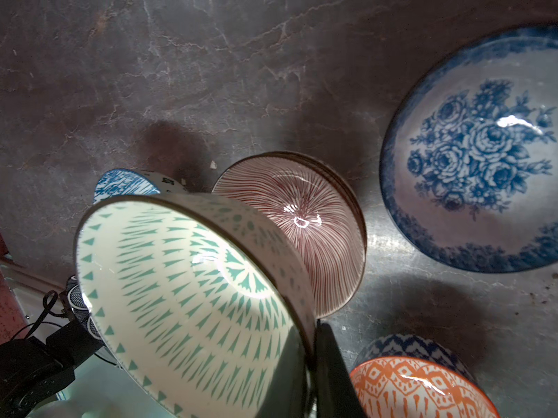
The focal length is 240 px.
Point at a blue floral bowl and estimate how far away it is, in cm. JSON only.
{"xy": [512, 164], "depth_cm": 15.7}
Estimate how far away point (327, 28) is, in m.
0.174
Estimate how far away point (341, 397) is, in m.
0.060
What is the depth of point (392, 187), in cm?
15.1
